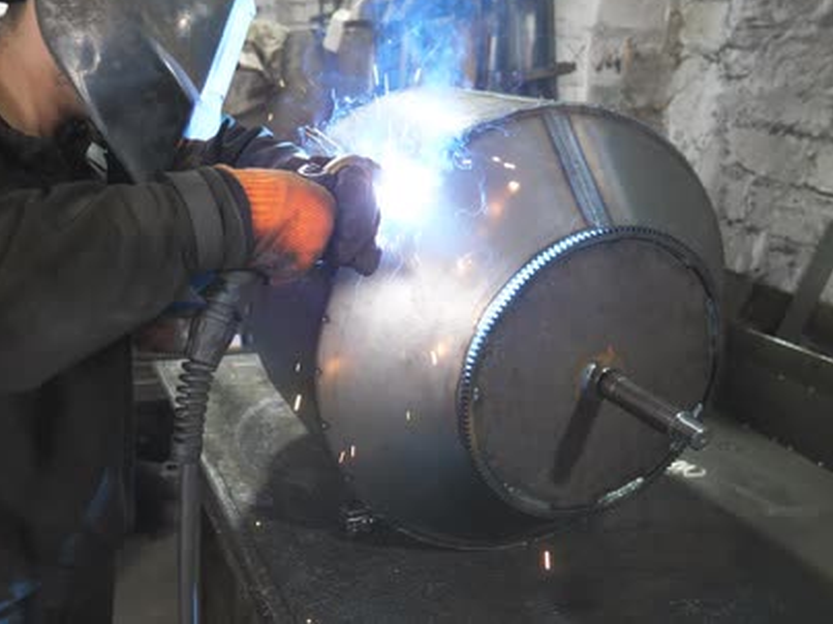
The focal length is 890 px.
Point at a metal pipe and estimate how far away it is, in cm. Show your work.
Location: (645, 406)
Edges: (583, 370), (707, 441)
Span in pixels = √((707 − 583)² + (441 − 370)²) = 143 px
Physical span ≈ 13.8 cm
Depth = focal length × physical span / span in pixels = 890 × 13.8 / 143 = 85.9 cm
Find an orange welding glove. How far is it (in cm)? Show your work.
Location: (286, 222)
Edges: (269, 170), (302, 275)
Span in pixels = √((302 − 269)² + (275 − 170)²) = 110 px
Physical span ≈ 10.0 cm
Depth = focal length × physical span / span in pixels = 890 × 10.0 / 110 = 80.9 cm
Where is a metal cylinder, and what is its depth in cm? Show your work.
Location: (505, 317)
Edges: (377, 511), (629, 122)
Span in pixels = √((629 − 377)² + (511 − 122)²) = 463 px
Physical span ≈ 48.5 cm
Depth = focal length × physical span / span in pixels = 890 × 48.5 / 463 = 93.2 cm
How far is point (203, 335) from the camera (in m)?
0.860
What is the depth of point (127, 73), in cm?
87.0
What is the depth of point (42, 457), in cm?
90.5
